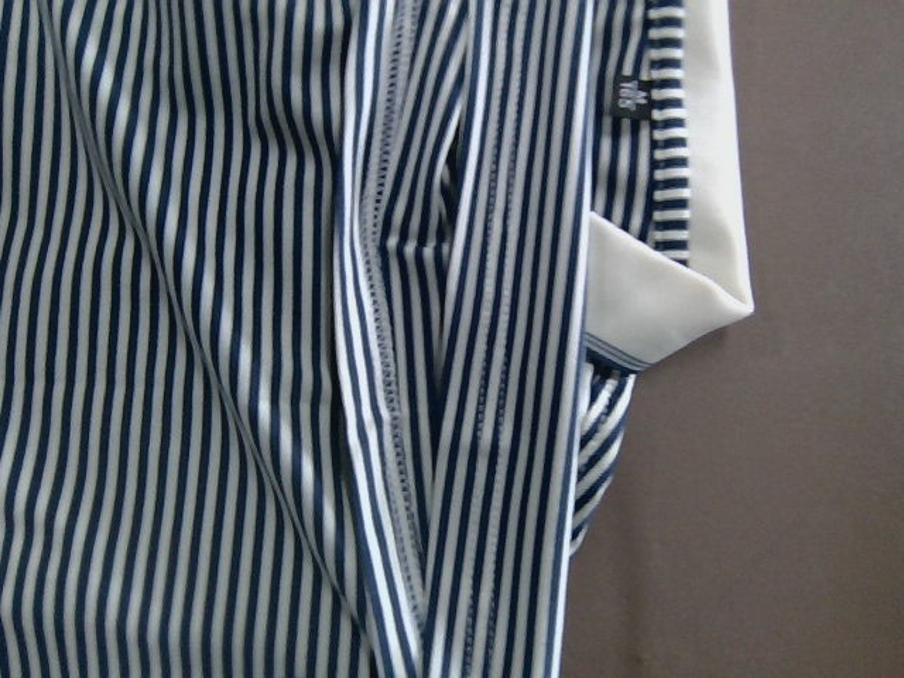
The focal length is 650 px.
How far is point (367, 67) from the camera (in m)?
0.205
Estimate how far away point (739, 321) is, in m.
0.217
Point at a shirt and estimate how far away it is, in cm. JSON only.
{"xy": [349, 264], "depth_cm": 19.8}
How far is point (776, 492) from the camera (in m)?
0.212
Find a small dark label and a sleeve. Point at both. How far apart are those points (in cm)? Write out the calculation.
Small dark label: at (632, 91), depth ≈ 21.5 cm
Sleeve: at (667, 246), depth ≈ 21.2 cm
Offset in the image plane ≈ 5.3 cm
Depth offset = 21.5 − 21.2 = 0.3 cm
Straight-line distance = √(offset in the image plane² + depth offset²) = √(5.3² + 0.3²) = 5.3 cm
